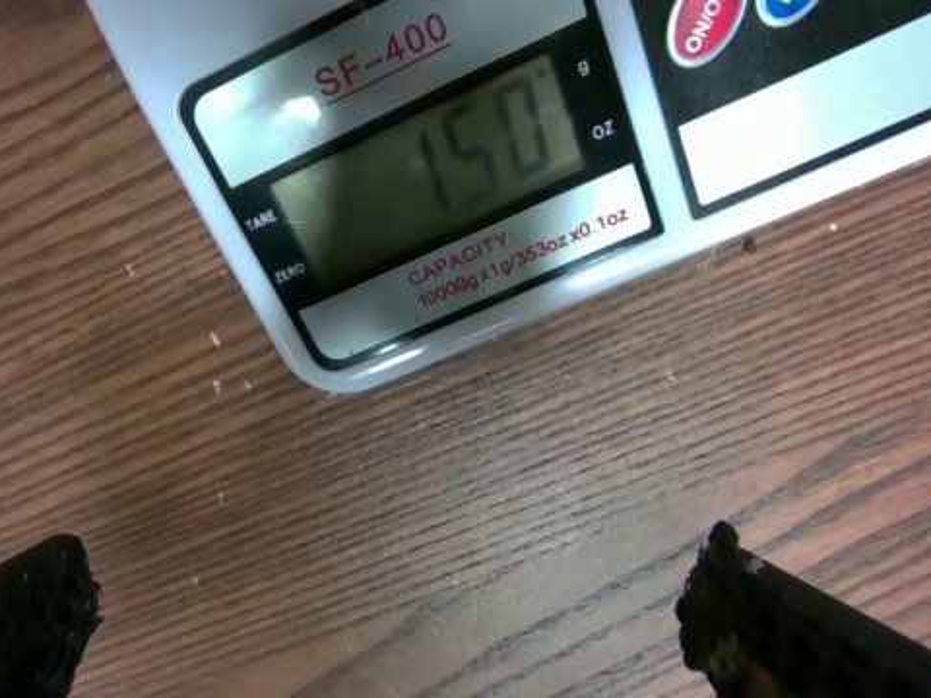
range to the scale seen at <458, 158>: 4.3 inches
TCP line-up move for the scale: right: 0.4 inches, up: 2.1 inches
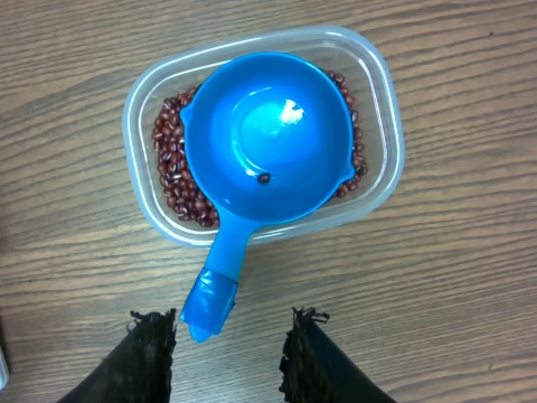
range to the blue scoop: 8.6 inches
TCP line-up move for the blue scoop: right: 0.7 inches, up: 1.0 inches
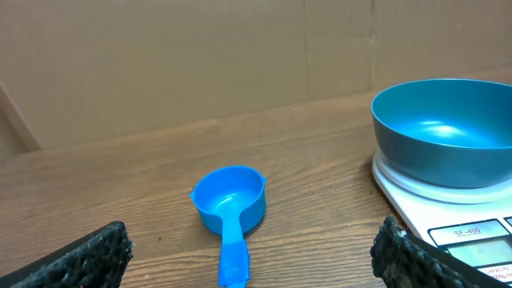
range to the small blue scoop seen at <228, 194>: 14.0 inches
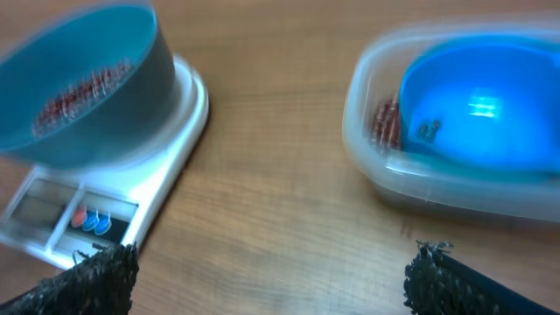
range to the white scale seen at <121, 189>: 9.5 inches
